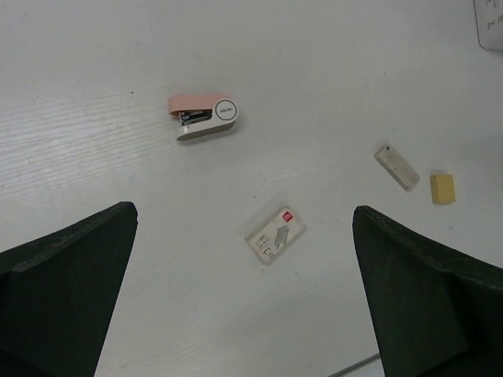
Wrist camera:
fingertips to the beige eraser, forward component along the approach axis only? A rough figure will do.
164mm.
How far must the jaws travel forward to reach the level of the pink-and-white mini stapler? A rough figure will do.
181mm.
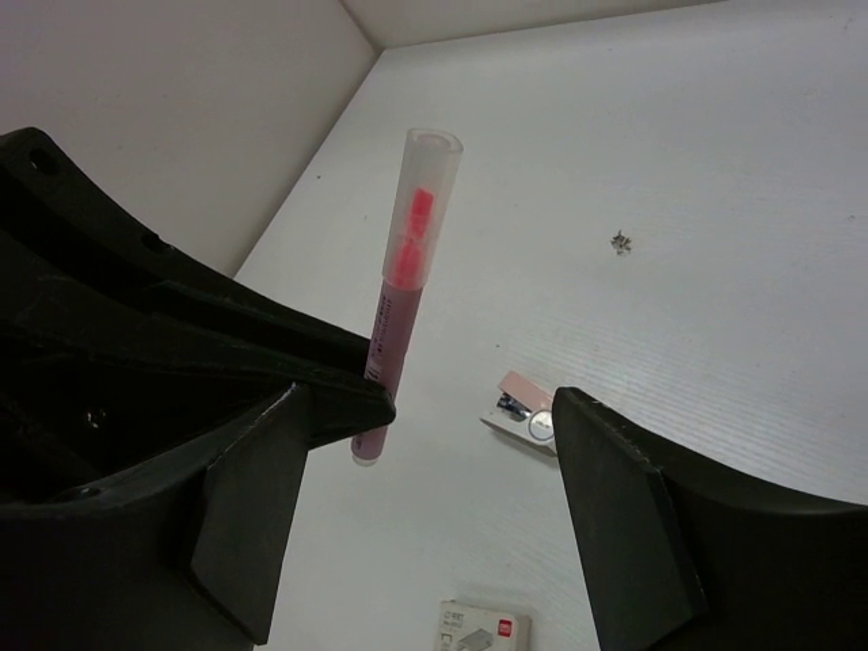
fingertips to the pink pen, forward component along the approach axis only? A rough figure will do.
23mm.
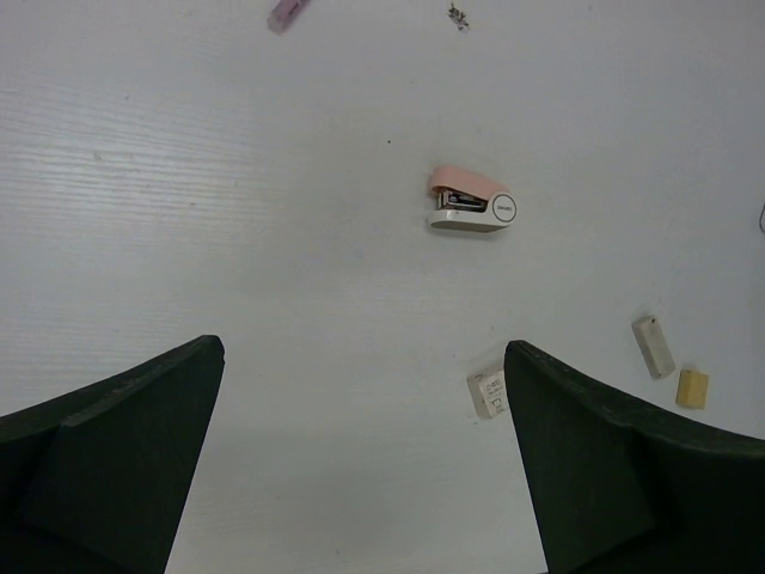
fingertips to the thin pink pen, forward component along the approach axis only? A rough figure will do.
262mm.
